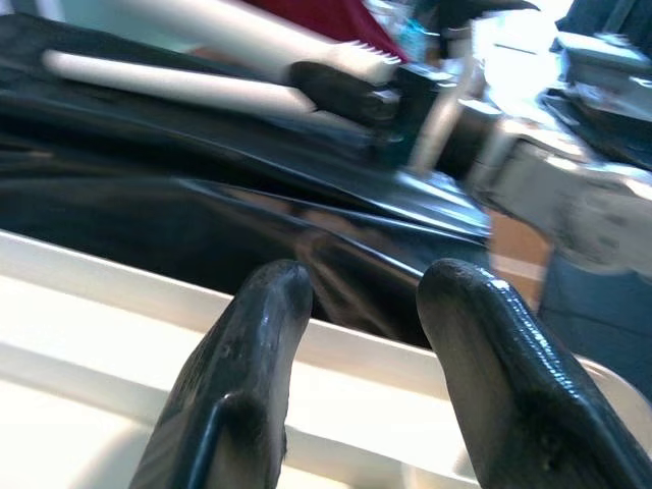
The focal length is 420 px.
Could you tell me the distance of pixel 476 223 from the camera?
0.311 meters

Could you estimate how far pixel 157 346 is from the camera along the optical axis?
17.7 centimetres

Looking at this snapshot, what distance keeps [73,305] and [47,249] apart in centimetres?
2.9

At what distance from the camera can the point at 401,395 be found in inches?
7.19

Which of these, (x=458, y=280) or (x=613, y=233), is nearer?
(x=458, y=280)

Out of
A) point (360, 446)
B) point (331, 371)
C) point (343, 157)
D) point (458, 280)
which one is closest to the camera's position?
point (458, 280)

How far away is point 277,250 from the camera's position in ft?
0.736

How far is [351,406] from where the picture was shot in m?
0.174

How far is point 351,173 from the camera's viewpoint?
33.3 cm

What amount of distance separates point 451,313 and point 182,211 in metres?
0.193

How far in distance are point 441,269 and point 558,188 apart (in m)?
0.173

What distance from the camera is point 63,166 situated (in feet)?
0.937

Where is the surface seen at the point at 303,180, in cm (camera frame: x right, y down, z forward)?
(-2.0, -4.7, 30.6)

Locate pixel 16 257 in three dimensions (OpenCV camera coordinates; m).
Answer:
(-0.149, 0.006, 0.195)

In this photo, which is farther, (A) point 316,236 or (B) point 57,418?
(A) point 316,236

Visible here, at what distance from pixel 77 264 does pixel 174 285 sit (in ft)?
0.161

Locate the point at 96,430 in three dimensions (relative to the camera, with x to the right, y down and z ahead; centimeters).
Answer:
(-8.8, 7.0, 15.5)

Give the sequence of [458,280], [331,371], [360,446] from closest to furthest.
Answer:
[458,280] < [360,446] < [331,371]

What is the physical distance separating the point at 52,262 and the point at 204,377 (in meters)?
0.172

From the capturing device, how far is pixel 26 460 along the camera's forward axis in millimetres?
145

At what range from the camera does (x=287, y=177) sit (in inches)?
12.02

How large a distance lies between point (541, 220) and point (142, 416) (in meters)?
0.226

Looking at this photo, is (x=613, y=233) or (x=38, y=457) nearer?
(x=38, y=457)
